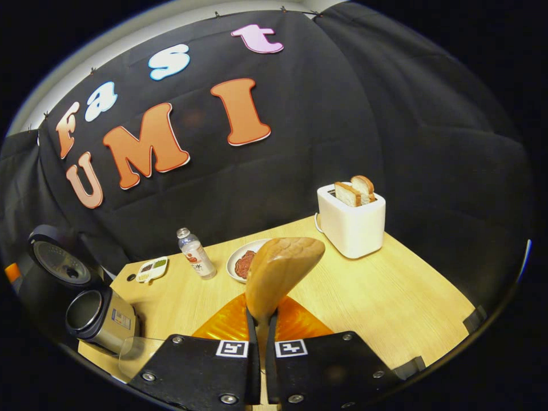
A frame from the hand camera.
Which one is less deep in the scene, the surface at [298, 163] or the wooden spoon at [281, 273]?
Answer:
The wooden spoon at [281, 273].
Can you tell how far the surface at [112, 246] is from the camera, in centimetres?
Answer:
65.2 centimetres.
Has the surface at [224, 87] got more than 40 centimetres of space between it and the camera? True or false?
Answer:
True.
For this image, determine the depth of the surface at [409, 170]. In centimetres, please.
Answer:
58.7 centimetres.
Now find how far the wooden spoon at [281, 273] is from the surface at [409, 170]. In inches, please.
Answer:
30.4 inches.
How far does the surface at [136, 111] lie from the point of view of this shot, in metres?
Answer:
0.483 metres.
